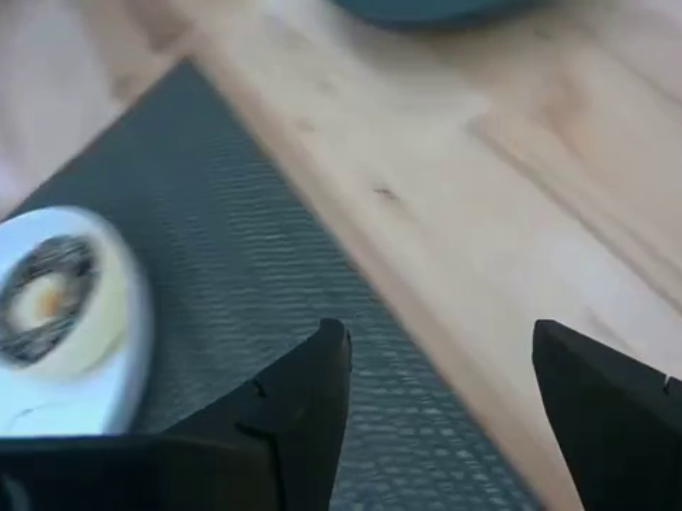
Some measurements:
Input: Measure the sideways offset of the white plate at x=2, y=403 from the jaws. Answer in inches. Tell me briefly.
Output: From here, 9.6 in to the left.
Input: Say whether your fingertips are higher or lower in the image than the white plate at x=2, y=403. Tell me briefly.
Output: In the image, the fingertips appear higher than the white plate at x=2, y=403.
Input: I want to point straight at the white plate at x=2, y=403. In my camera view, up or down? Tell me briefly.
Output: Down, in the image.
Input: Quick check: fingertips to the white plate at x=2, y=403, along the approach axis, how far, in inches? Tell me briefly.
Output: The white plate at x=2, y=403 is 5.0 in ahead.
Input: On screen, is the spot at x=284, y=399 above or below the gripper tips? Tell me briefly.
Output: In the photo, the spot at x=284, y=399 is below the gripper tips.
